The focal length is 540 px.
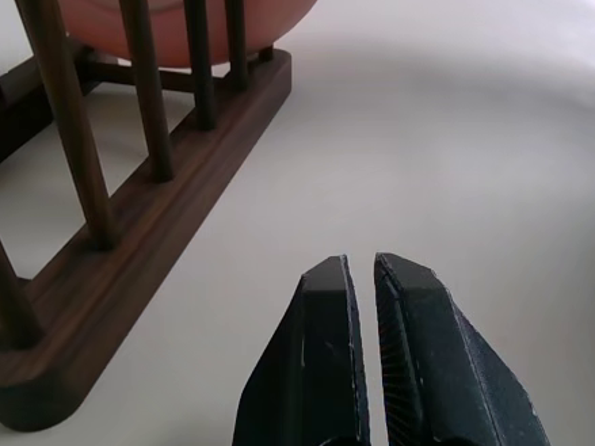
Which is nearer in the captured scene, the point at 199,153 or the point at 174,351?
the point at 174,351

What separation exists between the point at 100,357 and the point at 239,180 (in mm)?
102

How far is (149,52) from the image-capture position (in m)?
0.172

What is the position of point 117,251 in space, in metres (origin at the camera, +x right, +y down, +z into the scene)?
(-0.057, 0.009, 0.171)

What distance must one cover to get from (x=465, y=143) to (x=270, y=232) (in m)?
0.115

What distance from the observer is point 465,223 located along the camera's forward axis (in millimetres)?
211

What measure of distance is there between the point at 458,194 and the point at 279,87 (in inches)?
4.49

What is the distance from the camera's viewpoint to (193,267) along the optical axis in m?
0.192

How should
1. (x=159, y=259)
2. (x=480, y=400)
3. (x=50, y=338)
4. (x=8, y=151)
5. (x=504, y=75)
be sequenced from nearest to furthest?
(x=480, y=400), (x=50, y=338), (x=159, y=259), (x=8, y=151), (x=504, y=75)

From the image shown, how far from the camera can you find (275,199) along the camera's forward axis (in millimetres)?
224

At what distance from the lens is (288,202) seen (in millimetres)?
222

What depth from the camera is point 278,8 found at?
255 millimetres

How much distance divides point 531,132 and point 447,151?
53 millimetres

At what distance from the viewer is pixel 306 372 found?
0.221 feet

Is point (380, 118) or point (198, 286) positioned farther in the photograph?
point (380, 118)

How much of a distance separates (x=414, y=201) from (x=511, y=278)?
0.174ft

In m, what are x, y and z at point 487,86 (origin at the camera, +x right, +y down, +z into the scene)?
(0.112, -0.080, 0.309)

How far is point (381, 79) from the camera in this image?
0.314 metres

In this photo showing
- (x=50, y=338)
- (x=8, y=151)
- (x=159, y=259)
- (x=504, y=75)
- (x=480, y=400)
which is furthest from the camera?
(x=504, y=75)

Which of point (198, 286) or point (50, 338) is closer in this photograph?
point (50, 338)

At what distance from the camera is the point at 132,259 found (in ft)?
0.558

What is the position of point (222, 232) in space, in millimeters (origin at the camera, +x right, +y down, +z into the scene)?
(-29, 4, 207)

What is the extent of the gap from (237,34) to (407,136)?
0.310ft
